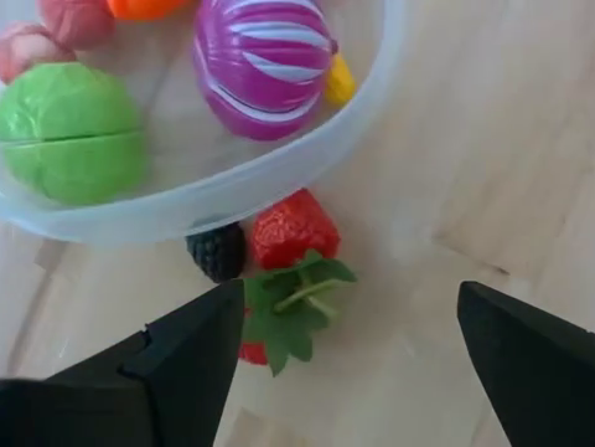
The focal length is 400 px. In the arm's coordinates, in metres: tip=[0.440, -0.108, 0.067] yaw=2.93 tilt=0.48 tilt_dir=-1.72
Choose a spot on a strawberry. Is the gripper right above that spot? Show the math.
Strawberry: pixel (289, 236)
Where the gripper would land: (345, 294)
Error right in the picture ≈ -0.020 m
Error up in the picture ≈ 0.020 m
Picture right, in the arm's axes = (cos(yaw), sin(yaw)) = (cos(2.93), sin(2.93)) = (-0.978, 0.210)
Picture up, in the arm's axes = (-sin(yaw), cos(yaw)) = (-0.210, -0.978)
Move = error right * picture right + error up * picture up = -0.020 * (-0.978, 0.210) + 0.020 * (-0.210, -0.978) = (0.015, -0.024) m
Target = tip + move = (0.440, -0.108) + (0.015, -0.024) = (0.455, -0.132) m
Length of the move = sqrt(0.015^2 + (-0.024)^2) = 0.028 m
Lined up (within 0.02 m)? 0.028 >= 0.02, so no
